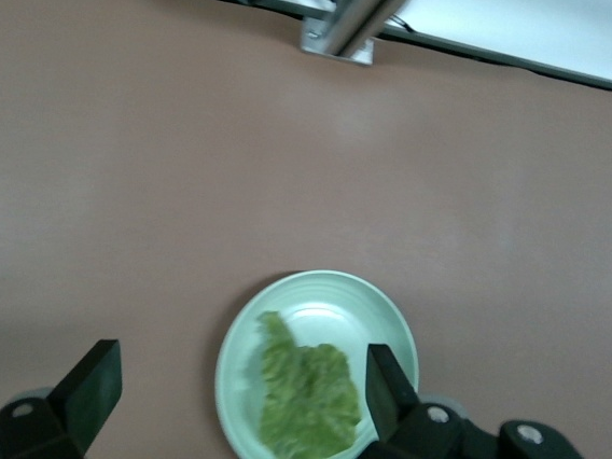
**Question:** How does the arm need to move the fingertips, in the gripper frame, to reach the lettuce, in mm? Positive means right and up and forward.
**Answer:** 48, -147, 208

